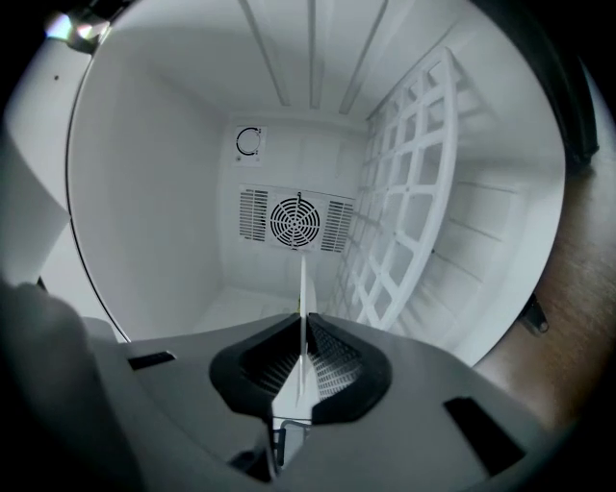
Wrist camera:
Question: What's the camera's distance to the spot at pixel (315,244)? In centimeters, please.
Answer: 24.7 cm

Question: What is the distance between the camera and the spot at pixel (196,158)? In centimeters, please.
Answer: 15.0 cm

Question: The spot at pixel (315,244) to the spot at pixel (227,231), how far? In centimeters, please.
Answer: 16.1 cm

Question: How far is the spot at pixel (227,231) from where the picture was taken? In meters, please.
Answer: 0.244 m

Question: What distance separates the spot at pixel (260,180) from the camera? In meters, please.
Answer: 0.213 m

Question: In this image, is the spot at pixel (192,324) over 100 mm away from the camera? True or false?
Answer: true

